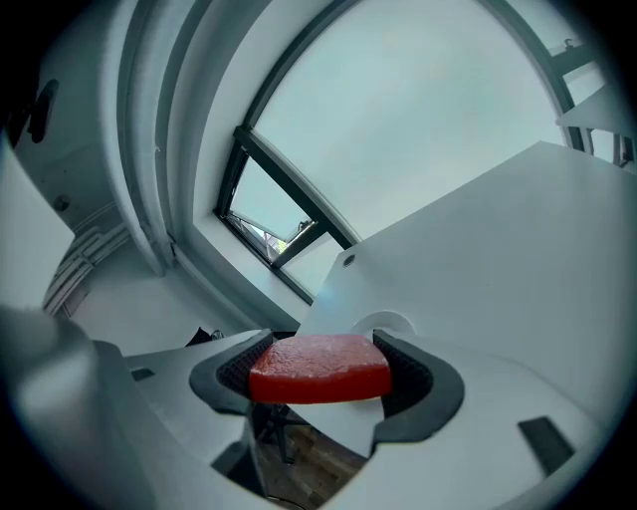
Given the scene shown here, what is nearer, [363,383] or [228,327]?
[363,383]

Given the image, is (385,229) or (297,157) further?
(297,157)

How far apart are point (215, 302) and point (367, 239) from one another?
7.457ft

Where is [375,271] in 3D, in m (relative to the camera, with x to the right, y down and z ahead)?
(0.155, 0.049, 0.402)

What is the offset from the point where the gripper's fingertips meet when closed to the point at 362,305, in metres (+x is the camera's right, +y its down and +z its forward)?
(0.108, 0.069, 0.233)

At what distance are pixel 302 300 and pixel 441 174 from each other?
164.9 cm

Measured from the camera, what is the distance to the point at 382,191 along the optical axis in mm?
800

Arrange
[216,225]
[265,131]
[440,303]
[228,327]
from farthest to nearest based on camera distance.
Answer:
[228,327], [216,225], [265,131], [440,303]

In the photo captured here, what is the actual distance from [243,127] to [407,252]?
1.214m

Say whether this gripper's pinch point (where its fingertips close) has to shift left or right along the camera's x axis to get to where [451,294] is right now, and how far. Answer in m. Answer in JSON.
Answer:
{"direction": "right", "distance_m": 0.216}

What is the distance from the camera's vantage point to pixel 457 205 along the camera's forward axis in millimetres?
307

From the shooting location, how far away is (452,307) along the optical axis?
17.6 centimetres

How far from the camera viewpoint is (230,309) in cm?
168.7

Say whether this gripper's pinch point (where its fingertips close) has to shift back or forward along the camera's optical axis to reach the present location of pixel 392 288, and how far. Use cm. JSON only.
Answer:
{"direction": "forward", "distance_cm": 20.0}

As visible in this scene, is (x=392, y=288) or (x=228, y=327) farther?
(x=228, y=327)

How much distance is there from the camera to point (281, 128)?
0.773m

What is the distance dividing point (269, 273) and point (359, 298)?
134.4cm

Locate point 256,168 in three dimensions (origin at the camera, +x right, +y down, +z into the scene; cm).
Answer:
(-49.9, -66.6, 103.4)

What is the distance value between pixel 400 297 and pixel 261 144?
1.111 meters

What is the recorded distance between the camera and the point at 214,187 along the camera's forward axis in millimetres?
1115

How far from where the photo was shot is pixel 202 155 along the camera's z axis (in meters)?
0.722

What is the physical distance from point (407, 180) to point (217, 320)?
2606mm

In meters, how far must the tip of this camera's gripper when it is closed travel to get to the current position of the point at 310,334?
0.342

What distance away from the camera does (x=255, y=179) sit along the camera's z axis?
1120 millimetres

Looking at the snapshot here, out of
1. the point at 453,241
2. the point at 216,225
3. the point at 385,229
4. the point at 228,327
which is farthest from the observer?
the point at 228,327

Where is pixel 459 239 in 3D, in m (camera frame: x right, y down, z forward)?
(0.287, -0.030, 0.244)

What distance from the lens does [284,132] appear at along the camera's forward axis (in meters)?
0.784
